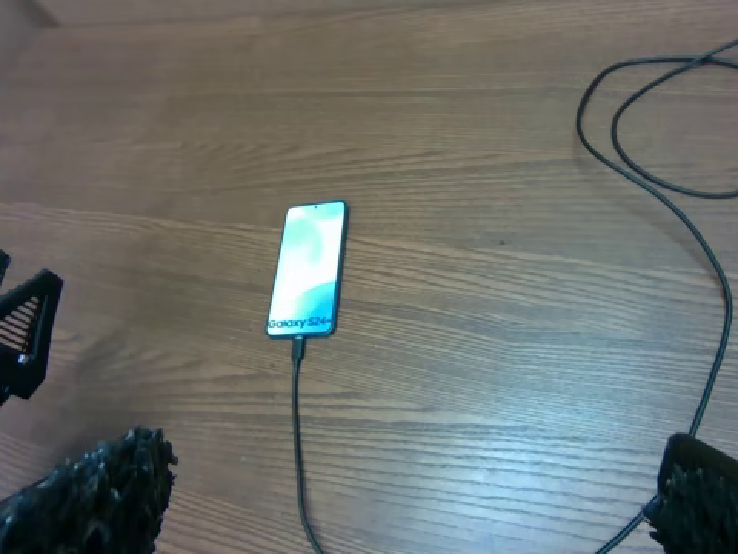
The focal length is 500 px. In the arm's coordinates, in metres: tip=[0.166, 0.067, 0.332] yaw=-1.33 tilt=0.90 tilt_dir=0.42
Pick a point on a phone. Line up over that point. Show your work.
Phone: pixel (303, 313)
Where the gripper would land: (512, 501)
Error right in the picture ≈ -0.200 m
Error up in the picture ≈ 0.175 m
Picture right, in the arm's axes = (cos(yaw), sin(yaw)) = (cos(-1.33), sin(-1.33)) = (0.238, -0.971)
Picture up, in the arm's axes = (-sin(yaw), cos(yaw)) = (0.971, 0.238)
Move = error right × picture right + error up × picture up = -0.200 × (0.238, -0.971) + 0.175 × (0.971, 0.238) = (0.122, 0.236) m
New position = tip + move = (0.166, 0.067) + (0.122, 0.236) = (0.288, 0.303) m
Length of the move = √(0.122² + 0.236²) = 0.266 m
Lined up to begin with (within 0.02 m)? 0.266 ≥ 0.02, so no
